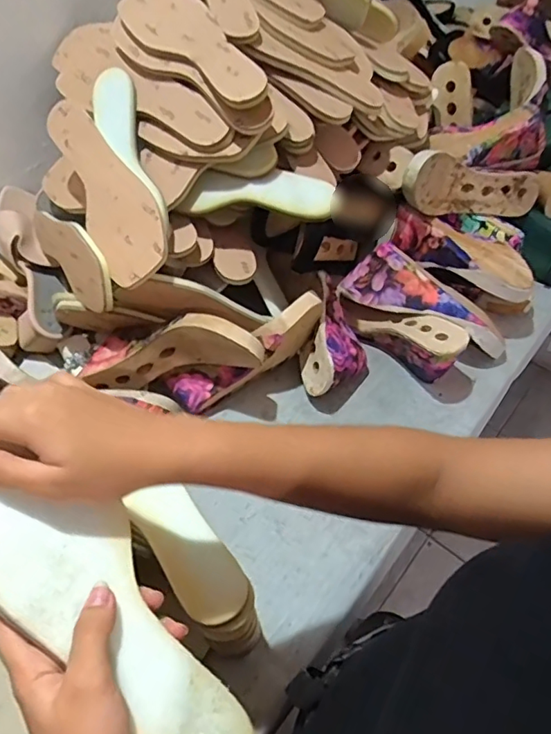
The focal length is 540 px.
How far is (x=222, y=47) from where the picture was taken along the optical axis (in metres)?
0.617

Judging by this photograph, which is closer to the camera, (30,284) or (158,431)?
(158,431)

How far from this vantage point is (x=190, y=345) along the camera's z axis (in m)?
0.666

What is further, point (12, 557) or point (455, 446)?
point (455, 446)

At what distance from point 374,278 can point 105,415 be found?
499 mm

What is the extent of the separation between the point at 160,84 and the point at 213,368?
0.340 m

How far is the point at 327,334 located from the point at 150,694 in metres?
0.475

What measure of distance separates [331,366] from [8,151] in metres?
0.533

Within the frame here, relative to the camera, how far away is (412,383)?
28.95 inches

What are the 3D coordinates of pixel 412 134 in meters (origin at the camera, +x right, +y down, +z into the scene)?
(0.193, -0.326, 0.750)

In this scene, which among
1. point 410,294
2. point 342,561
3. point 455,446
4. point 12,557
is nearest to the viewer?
point 12,557

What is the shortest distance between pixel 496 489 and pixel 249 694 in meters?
0.345

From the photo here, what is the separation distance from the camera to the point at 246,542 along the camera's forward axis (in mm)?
605

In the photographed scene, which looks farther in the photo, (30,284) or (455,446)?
(30,284)

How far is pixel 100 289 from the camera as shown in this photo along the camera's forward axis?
608 mm

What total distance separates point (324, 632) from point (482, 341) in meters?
0.421

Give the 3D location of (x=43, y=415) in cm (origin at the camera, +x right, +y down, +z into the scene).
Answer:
(-12.9, 2.8, 30.9)

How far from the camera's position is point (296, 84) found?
2.182ft

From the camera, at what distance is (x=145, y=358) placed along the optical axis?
66.0 cm

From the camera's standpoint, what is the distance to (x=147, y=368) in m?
0.668

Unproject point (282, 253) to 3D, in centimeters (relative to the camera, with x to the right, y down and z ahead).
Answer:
(1.1, -16.4, 78.6)

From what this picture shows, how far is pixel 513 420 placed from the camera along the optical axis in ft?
5.145

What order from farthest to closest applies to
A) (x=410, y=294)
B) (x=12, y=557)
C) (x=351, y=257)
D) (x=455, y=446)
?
1. (x=351, y=257)
2. (x=410, y=294)
3. (x=455, y=446)
4. (x=12, y=557)
